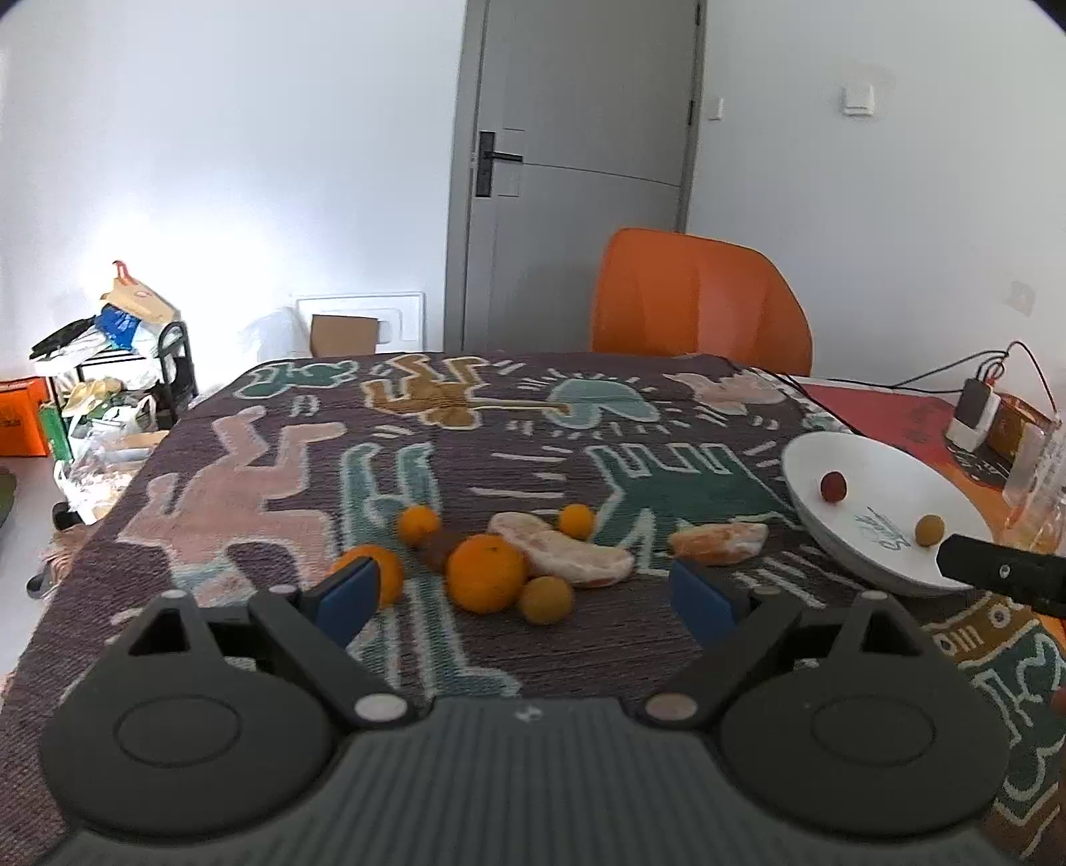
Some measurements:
Q1. Which way, left or right, would the brown fruit near (x=834, y=488) travel in the picture if someone kicked it straight at the small orange near (x=486, y=569)?
A1. Left.

Q2. In a 1x2 grid whose cells are indexed by increasing x, which cell contains the brown fruit near (x=834, y=488), column 1 or column 0?
A2. Column 1.

